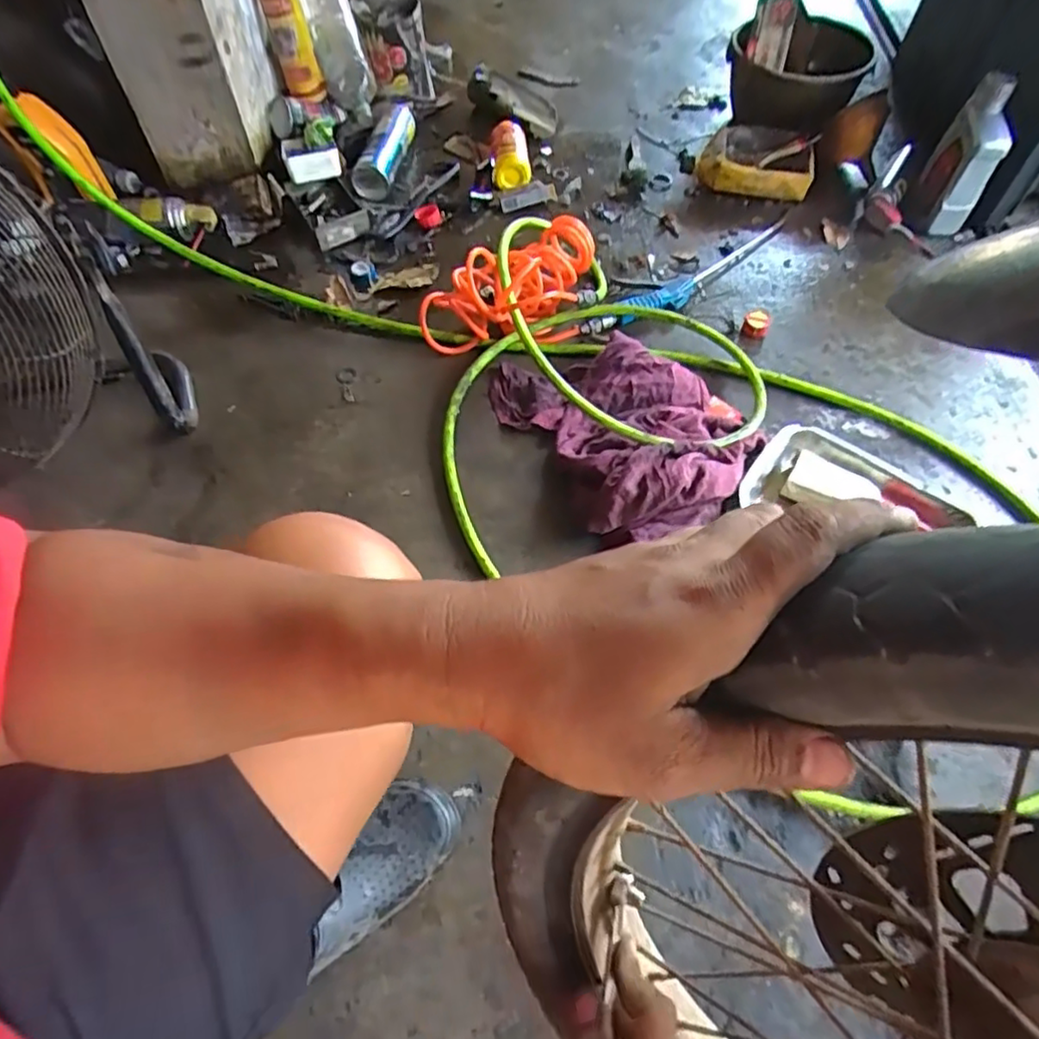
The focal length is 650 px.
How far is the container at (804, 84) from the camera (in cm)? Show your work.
Endpoints: (726, 56), (874, 56)
True span: about 28.6 cm
Span in pixels = 874 - 726 = 148 px
Distance from the camera = focal length * true span / span in pixels = 650 * 28.6 / 148 = 125.6 cm
